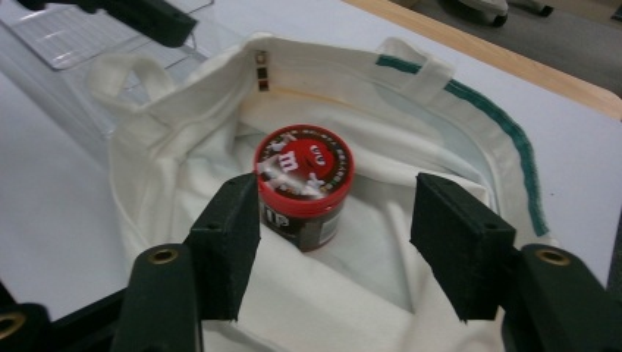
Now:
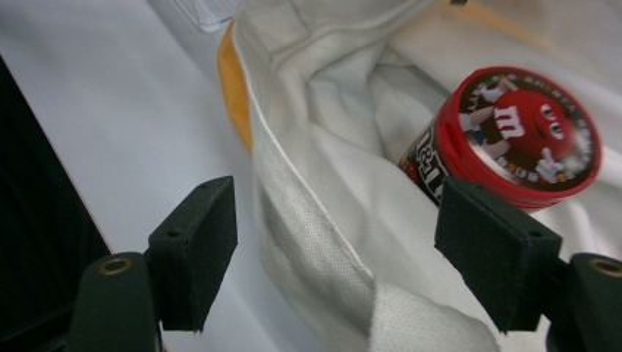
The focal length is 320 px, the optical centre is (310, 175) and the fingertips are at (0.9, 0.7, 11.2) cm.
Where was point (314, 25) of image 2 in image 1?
[173, 123]
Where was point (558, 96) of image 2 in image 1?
[325, 137]
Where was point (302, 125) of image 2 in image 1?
[168, 194]
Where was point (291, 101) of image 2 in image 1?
[163, 179]
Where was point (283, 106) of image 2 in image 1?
[158, 183]
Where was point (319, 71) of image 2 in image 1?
[189, 152]
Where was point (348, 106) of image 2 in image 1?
[218, 171]
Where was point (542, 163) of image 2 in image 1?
[309, 183]
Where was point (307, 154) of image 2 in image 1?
[169, 215]
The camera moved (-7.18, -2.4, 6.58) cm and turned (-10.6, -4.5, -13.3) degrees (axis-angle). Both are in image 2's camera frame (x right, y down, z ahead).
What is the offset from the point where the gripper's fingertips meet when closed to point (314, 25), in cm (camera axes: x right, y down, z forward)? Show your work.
In image 1: (173, 123)
Lens distortion: small
Corrected for the turn = (173, 123) rotated by (10.6, 4.5, 13.3) degrees = (218, 34)
Disparity in x = 218 - 314 = -96 px
Pixels from centre = 218 - 310 = -92 px
Depth = (focal length * move right - pixels from centre * move ahead) / disparity = (320 * (-7.18) - (-92) * 6.58) / (-96) = (-2297.6 - (-605.36)) / (-96) = -1692.24 / (-96) = 17.6 cm
Right of the camera = (x - centre x) * depth / focal length = (314 - 310) * 17.6 / 320 = 0.2 cm
Down from the camera = (y - centre y) * depth / focal length = (25 - 175) * 17.6 / 320 = -8.2 cm
From the fingertips = (right, down, depth) - fingertips = (0.2, -8.2, 17.6) - (0.9, 0.7, 11.2) = (-0.7, -8.9, 6.4) cm
Would the fingertips close on that exact spot? no
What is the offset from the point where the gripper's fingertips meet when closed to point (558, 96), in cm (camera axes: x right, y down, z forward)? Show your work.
In image 1: (325, 137)
Lens distortion: small
Corrected for the turn = (325, 137) rotated by (10.6, 4.5, 13.3) degrees = (367, 83)
Disparity in x = 367 - 558 = -191 px
Pixels from centre = 367 - 310 = 57 px
Depth = (focal length * move right - pixels from centre * move ahead) / disparity = (320 * (-7.18) - 57 * 6.58) / (-191) = (-2297.6 - 375.06) / (-191) = -2672.66 / (-191) = 14.0 cm
Right of the camera ~ 11.0 cm
Down from the camera ~ -3.5 cm
From the fingertips = (right, down, depth) - fingertips = (11.0, -3.5, 14.0) - (0.9, 0.7, 11.2) = (10.1, -4.2, 2.8) cm
Would the fingertips close on that exact spot? no
